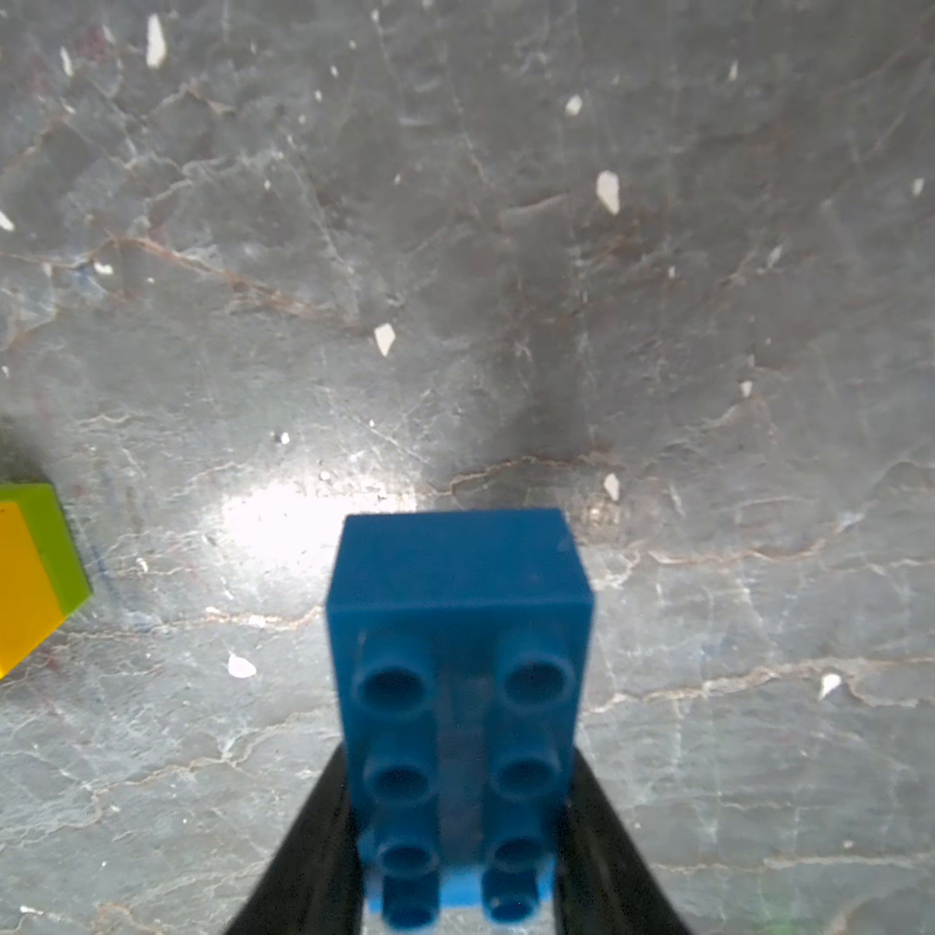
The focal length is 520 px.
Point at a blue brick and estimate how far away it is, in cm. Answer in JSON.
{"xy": [460, 595], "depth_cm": 6.1}
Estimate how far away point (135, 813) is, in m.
0.176
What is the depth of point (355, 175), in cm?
10.0
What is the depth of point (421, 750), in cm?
6.7
